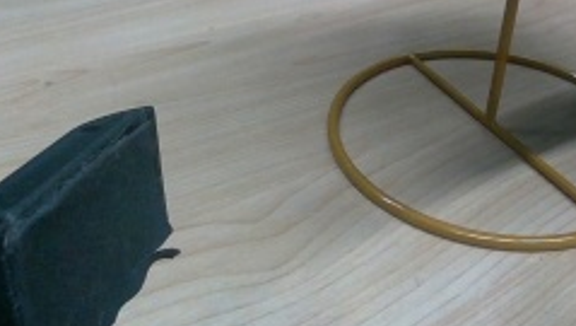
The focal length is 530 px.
<question>Point (516, 208) closer than 40 cm to the lens?</question>
<answer>yes</answer>
<question>Point (239, 3) or the stand at pixel (495, 150), farther from camera?</question>
<answer>point (239, 3)</answer>
